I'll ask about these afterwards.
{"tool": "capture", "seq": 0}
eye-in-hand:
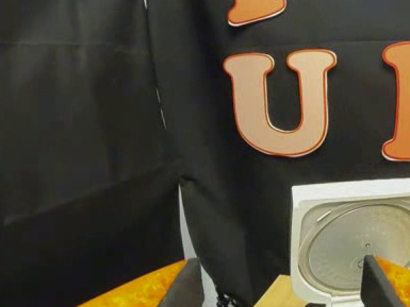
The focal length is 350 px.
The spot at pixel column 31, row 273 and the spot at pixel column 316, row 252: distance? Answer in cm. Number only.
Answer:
57.9
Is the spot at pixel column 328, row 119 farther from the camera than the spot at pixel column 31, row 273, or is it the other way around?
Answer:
spot at pixel column 328, row 119
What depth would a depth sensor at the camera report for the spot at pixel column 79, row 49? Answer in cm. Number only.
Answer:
80.5
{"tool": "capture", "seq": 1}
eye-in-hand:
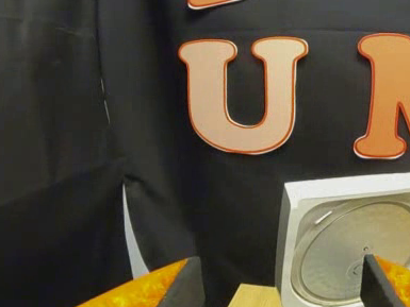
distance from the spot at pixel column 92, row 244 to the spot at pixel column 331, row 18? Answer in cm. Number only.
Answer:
85.1
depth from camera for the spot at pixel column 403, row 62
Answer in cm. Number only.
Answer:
62.3
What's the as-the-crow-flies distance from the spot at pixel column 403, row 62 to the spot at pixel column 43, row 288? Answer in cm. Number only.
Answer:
96.7
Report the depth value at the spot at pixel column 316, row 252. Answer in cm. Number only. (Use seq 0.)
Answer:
45.2
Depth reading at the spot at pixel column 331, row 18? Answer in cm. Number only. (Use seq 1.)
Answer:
67.4
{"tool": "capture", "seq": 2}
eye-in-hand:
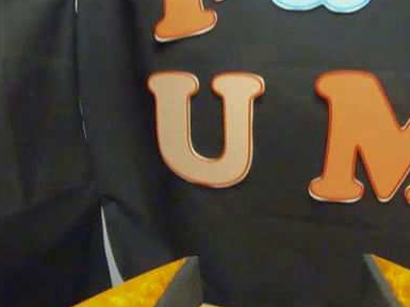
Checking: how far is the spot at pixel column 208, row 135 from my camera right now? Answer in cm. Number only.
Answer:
82.1
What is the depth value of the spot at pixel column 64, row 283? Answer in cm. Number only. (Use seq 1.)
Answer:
69.3
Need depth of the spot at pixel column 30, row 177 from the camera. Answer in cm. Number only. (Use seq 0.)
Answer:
65.6
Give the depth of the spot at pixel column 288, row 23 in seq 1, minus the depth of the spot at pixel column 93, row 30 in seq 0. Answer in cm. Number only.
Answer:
-13.4
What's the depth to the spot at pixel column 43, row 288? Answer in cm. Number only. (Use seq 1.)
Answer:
62.8
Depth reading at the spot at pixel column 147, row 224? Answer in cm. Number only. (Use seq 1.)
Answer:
98.3
